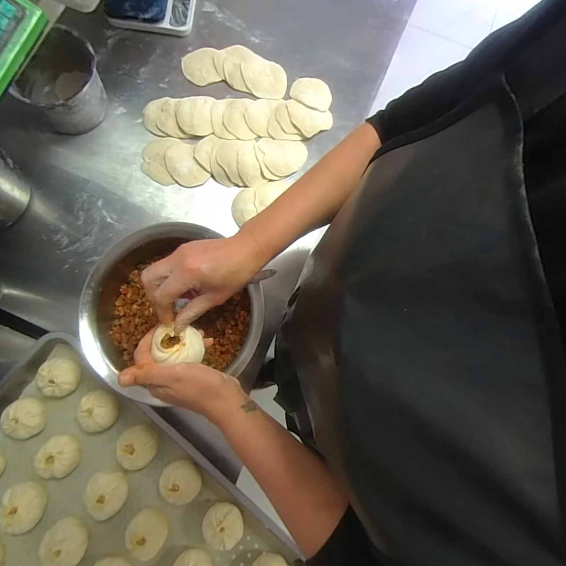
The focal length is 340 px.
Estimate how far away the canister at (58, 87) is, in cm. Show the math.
Endpoints: (27, 62), (105, 116)
Real size ≈ 18.1 cm
Size in pixels = √((105 - 27)² + (116 - 62)²) = 95 px
Distance from the camera = focal length · real size / size in pixels = 340 · 18.1 / 95 = 64.8 cm
